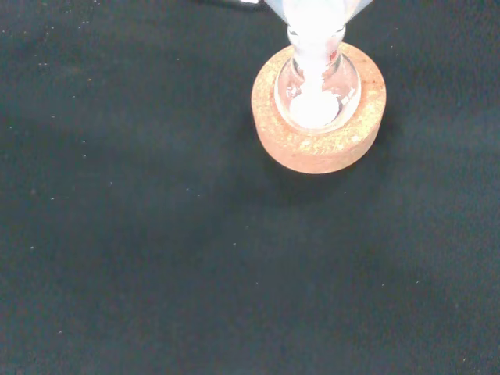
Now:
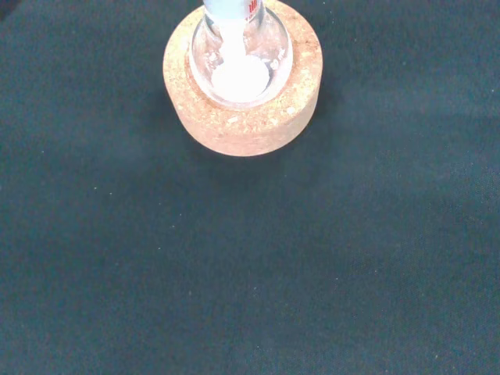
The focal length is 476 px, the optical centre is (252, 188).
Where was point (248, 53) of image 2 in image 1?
[323, 90]
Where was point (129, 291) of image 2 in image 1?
[207, 276]
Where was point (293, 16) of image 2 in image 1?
[363, 60]
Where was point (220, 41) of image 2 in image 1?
[302, 80]
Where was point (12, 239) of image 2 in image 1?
[119, 224]
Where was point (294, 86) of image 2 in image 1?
[360, 118]
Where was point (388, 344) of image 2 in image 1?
[423, 344]
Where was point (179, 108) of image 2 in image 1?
[262, 130]
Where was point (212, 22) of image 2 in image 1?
[297, 65]
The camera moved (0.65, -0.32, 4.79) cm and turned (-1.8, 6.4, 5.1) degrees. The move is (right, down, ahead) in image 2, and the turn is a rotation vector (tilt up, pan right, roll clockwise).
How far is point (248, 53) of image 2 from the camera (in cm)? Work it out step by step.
In image 1: (323, 90)
Lens distortion: small
Without the rotation = (323, 90) rotated by (1.8, -6.4, -5.1) degrees = (260, 72)
Disparity in y = 72 − 53 = 19 px
Pixels from centre = 72 − 188 = -116 px
Depth = (focal length × move down − pixels from centre × move ahead) ÷ disparity = (476 × (-0.32) − (-116) × 4.79) ÷ 19 = (-152.32 − (-555.64)) ÷ 19 = 403.32 ÷ 19 = 21.2 cm
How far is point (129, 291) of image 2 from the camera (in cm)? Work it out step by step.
In image 1: (207, 276)
Lens distortion: small
Without the rotation = (207, 276) rotated by (1.8, -6.4, -5.1) degrees = (161, 268)
Disparity in x = 161 − 129 = 32 px
Pixels from centre = 161 − 252 = -91 px
Depth = (focal length × move right − pixels from centre × move ahead) ÷ disparity = (476 × 0.65 − (-91) × 4.79) ÷ 32 = (309.4 − (-435.89)) ÷ 32 = 745.29 ÷ 32 = 23.3 cm
